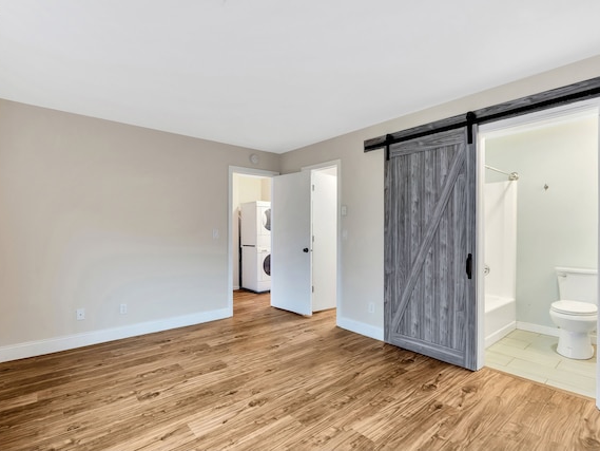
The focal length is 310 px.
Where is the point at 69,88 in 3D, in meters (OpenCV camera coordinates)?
(-1.97, -1.17, 2.57)

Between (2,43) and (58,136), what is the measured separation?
1.26 m

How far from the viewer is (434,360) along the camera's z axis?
3010 mm

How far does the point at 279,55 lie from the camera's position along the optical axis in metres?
2.13

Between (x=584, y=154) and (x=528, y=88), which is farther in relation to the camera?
(x=584, y=154)

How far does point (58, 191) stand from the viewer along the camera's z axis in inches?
120

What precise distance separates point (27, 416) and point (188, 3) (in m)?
2.76

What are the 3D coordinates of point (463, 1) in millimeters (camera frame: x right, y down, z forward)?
(854, -1172, 1662)

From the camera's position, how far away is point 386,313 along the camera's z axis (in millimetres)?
3455

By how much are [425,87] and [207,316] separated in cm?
362

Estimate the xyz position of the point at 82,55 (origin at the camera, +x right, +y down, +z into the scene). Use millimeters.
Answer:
(-1503, -1173, 2083)

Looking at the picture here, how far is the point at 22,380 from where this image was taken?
8.00 ft

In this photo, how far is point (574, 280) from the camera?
11.5 ft

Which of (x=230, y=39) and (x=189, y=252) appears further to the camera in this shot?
(x=189, y=252)

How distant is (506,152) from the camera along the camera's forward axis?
4.05 metres

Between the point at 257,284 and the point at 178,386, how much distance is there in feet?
11.6

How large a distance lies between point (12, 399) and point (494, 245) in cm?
497

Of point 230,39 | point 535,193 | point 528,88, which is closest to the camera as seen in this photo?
point 230,39

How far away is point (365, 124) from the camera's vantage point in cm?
360

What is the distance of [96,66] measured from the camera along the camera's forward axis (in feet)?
7.28

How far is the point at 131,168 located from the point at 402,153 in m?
3.03

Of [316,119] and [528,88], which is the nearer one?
[528,88]

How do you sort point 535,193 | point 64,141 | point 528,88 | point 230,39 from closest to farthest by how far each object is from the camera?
point 230,39, point 528,88, point 64,141, point 535,193
